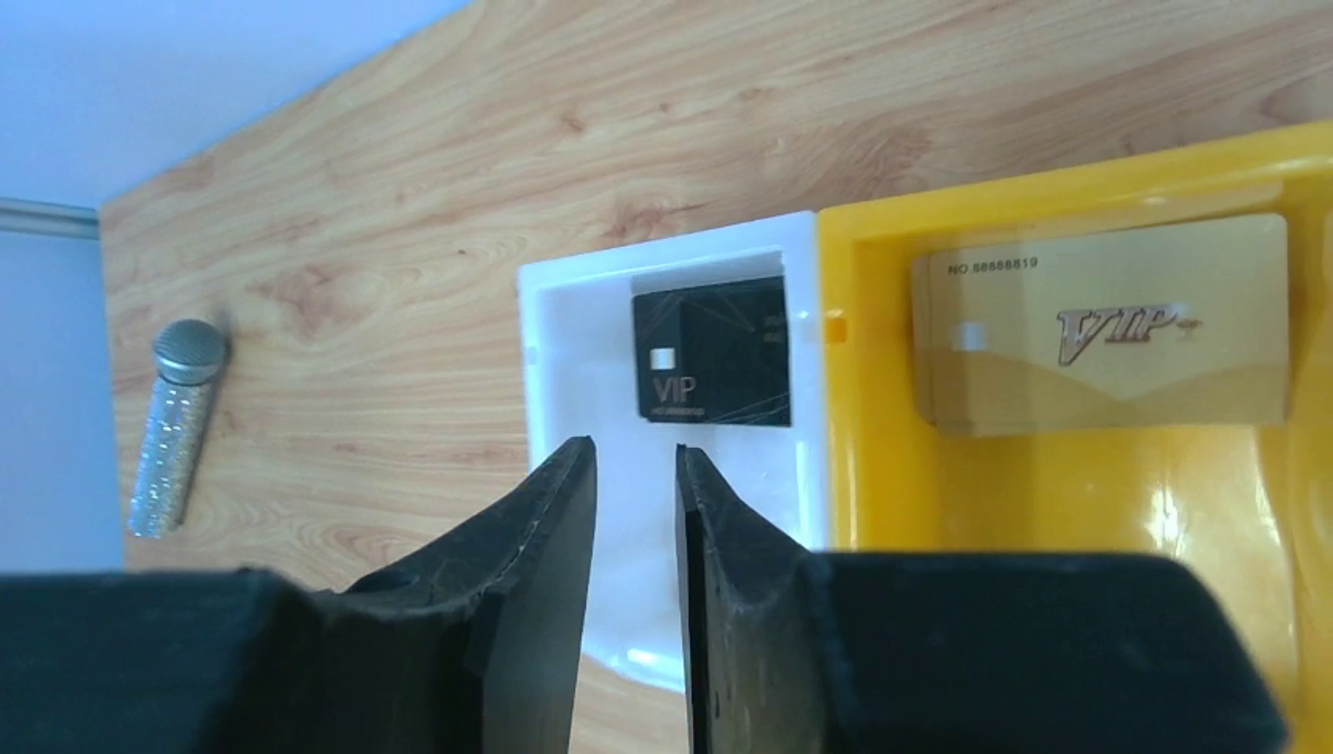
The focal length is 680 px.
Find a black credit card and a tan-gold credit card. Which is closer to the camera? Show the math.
Black credit card: pixel (709, 329), depth ≈ 26.7 cm
Tan-gold credit card: pixel (1108, 329), depth ≈ 18.8 cm
Depths: 18.8 < 26.7
Answer: tan-gold credit card
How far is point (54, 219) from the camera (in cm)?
74.6
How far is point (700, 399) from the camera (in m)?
0.273
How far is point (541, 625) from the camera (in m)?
0.092
